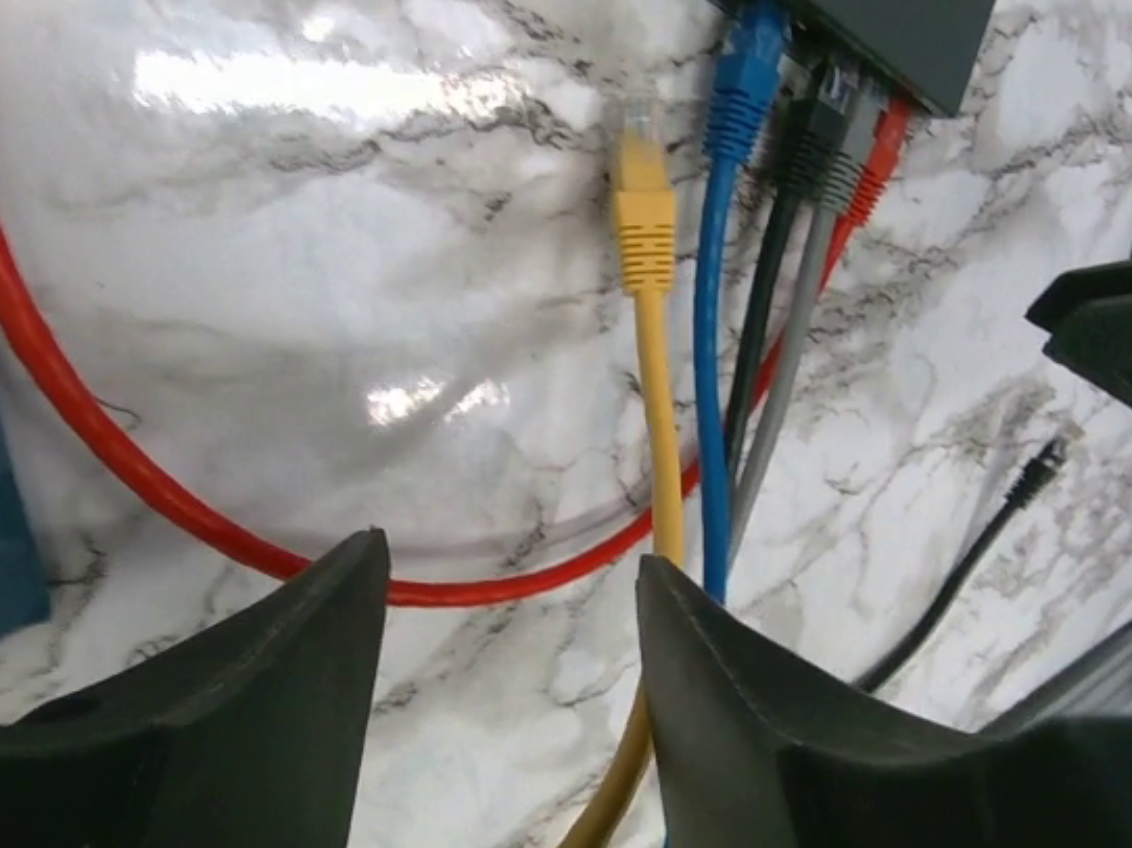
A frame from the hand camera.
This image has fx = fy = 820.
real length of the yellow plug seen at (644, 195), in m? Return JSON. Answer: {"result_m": 0.041}
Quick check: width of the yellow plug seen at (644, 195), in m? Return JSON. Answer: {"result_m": 0.013}
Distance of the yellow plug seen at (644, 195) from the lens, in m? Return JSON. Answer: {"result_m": 0.177}
